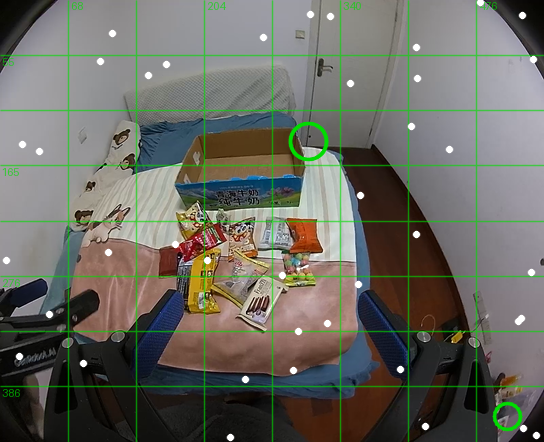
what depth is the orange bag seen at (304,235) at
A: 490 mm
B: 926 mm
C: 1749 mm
A
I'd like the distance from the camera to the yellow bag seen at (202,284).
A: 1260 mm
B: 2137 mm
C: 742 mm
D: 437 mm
D
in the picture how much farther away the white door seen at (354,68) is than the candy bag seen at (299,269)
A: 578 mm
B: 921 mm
B
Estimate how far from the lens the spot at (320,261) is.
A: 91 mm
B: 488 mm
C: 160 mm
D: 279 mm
B
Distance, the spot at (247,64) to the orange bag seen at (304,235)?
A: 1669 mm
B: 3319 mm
A
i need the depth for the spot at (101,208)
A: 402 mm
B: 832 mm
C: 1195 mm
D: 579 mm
D
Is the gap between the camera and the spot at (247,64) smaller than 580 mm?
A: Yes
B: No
B
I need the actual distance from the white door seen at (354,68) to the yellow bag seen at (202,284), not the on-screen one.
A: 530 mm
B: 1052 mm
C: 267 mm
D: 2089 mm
D
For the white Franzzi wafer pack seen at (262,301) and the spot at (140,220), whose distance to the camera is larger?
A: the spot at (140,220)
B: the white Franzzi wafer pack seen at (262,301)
A
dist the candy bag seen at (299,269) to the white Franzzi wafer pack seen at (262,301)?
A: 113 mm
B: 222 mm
A
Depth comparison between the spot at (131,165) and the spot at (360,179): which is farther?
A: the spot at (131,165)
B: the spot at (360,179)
B
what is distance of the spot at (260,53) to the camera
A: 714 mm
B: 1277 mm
B
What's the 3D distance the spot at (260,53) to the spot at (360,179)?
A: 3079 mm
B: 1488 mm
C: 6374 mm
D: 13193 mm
B
